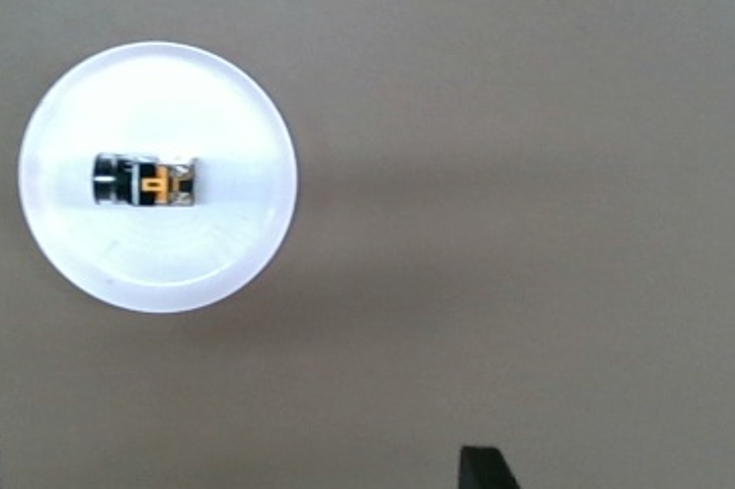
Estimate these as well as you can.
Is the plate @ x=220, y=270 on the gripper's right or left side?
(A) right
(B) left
B
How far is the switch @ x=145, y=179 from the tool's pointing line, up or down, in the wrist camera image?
up: 0.8 inches
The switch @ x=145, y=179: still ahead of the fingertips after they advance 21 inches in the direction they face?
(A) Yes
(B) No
B
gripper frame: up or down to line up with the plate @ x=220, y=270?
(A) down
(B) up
A
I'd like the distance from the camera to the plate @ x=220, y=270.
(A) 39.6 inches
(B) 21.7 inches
B
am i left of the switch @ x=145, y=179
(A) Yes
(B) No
B
